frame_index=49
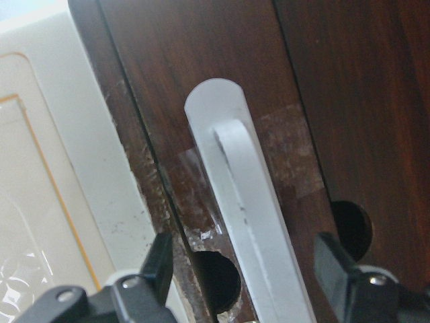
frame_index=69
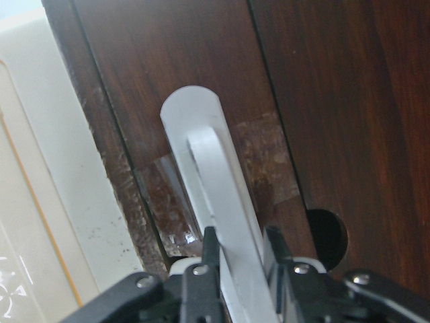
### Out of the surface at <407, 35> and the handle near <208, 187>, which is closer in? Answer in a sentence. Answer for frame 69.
Between the surface at <407, 35> and the handle near <208, 187>, the one that comes first in depth is the handle near <208, 187>.

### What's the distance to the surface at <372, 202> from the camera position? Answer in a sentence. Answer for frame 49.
The range from the camera to the surface at <372, 202> is 0.170 meters.

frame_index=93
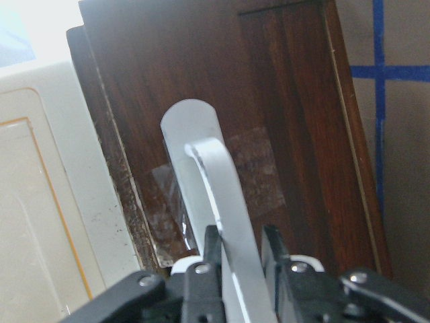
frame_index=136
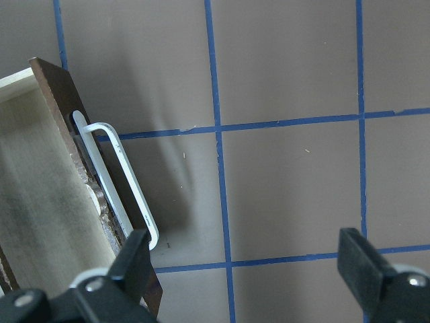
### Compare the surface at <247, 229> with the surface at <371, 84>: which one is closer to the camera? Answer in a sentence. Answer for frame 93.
Of the two, the surface at <247, 229> and the surface at <371, 84>, the one nearest the camera is the surface at <247, 229>.

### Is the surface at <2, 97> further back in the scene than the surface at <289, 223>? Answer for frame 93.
no

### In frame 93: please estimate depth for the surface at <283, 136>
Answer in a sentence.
The depth of the surface at <283, 136> is 0.247 meters.

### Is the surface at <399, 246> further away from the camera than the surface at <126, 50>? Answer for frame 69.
yes

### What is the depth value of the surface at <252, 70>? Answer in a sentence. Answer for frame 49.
The z-distance from the camera to the surface at <252, 70> is 0.155 meters.

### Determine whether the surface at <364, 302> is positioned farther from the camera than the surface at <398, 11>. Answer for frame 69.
no

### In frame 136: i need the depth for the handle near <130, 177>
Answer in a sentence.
Seen from the camera, the handle near <130, 177> lies at a depth of 0.367 meters.

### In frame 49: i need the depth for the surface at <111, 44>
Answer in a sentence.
Seen from the camera, the surface at <111, 44> lies at a depth of 0.146 meters.

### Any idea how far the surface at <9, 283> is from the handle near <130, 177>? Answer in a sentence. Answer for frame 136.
The surface at <9, 283> and the handle near <130, 177> are 0.162 meters apart.

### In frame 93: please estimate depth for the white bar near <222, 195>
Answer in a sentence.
Measured from the camera, the white bar near <222, 195> is 0.140 meters away.

